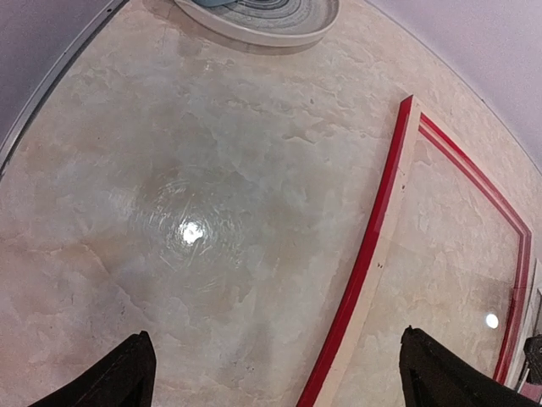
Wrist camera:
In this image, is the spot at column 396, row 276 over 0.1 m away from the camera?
Yes.

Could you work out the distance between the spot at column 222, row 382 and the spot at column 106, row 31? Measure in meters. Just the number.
0.292

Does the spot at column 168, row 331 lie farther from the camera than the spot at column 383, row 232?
No.

